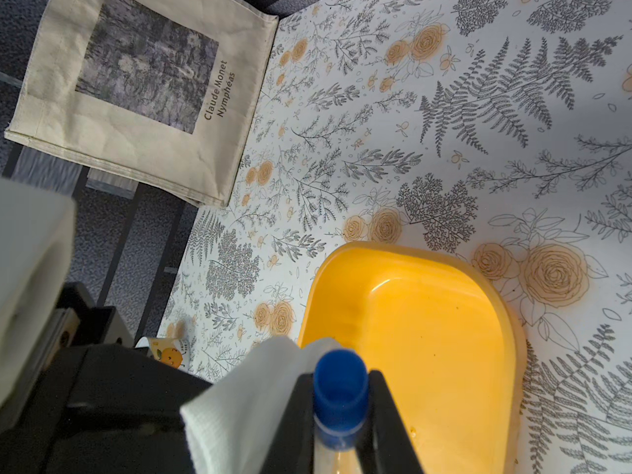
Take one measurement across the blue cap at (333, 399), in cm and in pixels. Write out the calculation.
True span ≈ 1.3 cm
Edges: (313, 399), (368, 399)
Span in the image = 368 - 313 = 55 px
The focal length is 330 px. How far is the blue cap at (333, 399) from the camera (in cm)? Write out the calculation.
Distance = focal length * true span / span in the image = 330 * 1.3 / 55 = 7.8 cm
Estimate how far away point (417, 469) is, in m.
0.06
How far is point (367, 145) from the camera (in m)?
0.38
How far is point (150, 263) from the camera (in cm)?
67.7
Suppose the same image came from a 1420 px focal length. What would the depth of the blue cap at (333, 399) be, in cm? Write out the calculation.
Distance = focal length * true span / span in the image = 1420 * 1.3 / 55 = 33.6 cm
